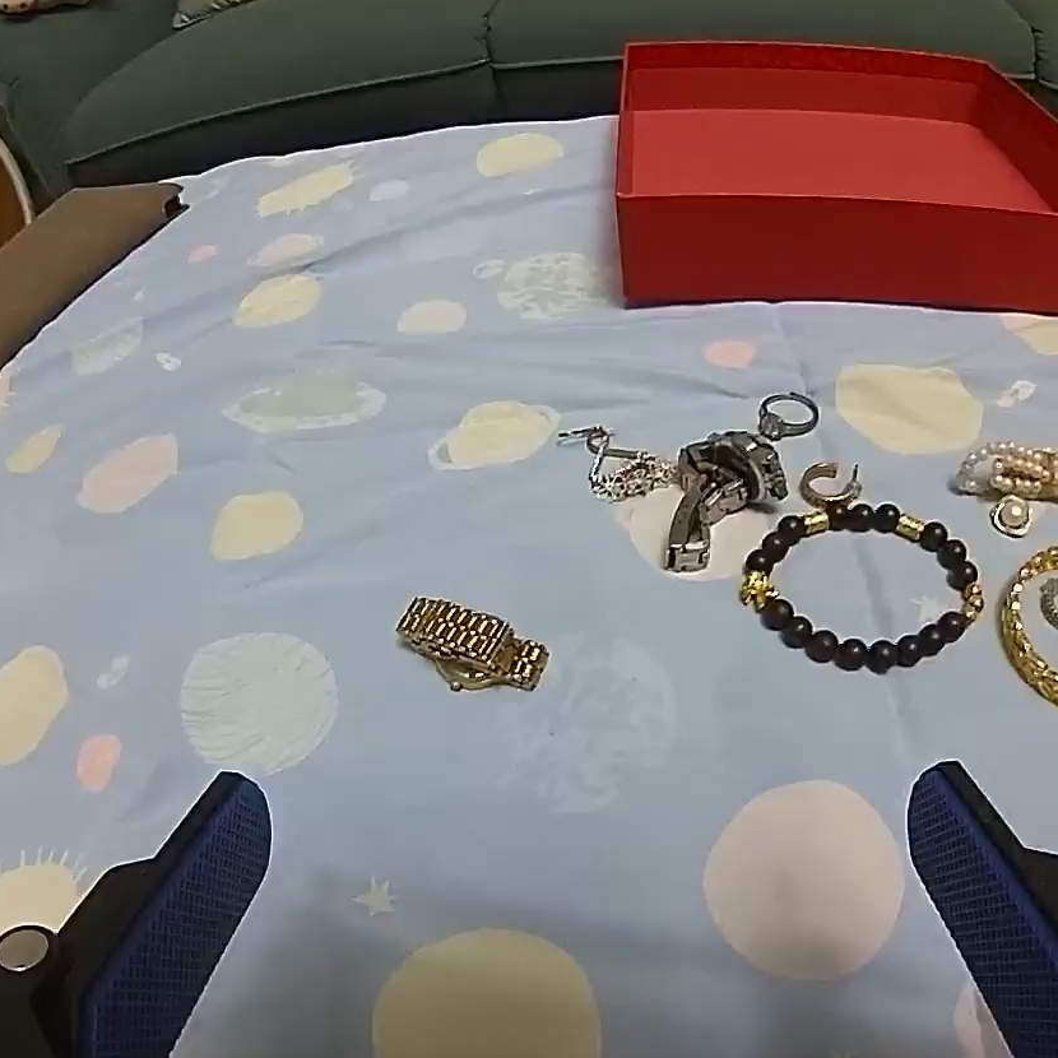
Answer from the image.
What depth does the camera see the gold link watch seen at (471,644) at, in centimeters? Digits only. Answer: 20.0
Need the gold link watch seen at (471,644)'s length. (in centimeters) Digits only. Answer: 4.2
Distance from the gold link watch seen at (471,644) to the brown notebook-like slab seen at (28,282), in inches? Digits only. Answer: 16.9
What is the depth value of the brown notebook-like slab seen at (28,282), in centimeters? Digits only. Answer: 38.8
